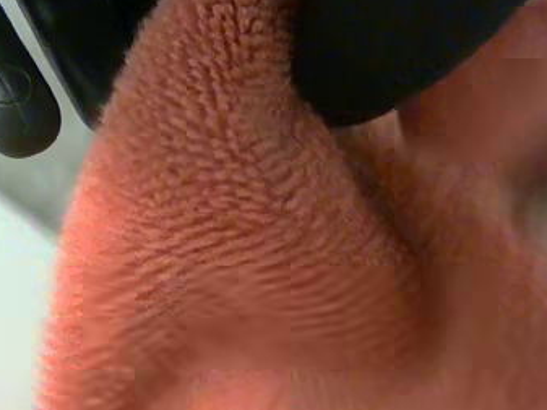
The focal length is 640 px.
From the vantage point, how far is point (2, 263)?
48.1cm

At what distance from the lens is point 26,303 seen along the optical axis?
0.48m

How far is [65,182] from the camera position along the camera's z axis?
49.2cm

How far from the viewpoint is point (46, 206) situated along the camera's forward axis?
494 mm

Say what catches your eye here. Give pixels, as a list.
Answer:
- orange towel [317, 315]

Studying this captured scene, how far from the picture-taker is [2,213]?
1.608 ft

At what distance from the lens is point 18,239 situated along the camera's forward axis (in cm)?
49.1
